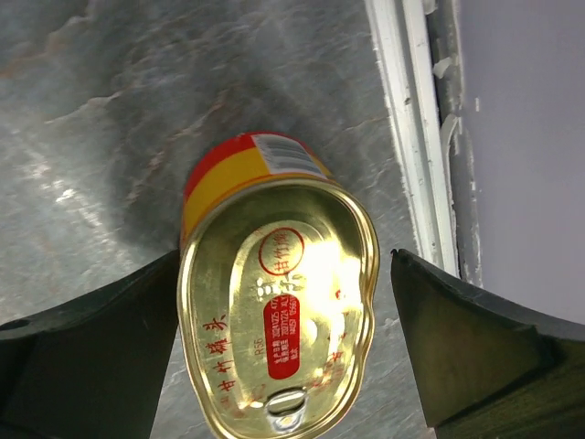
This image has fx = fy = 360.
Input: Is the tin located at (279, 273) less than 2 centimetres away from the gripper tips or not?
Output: no
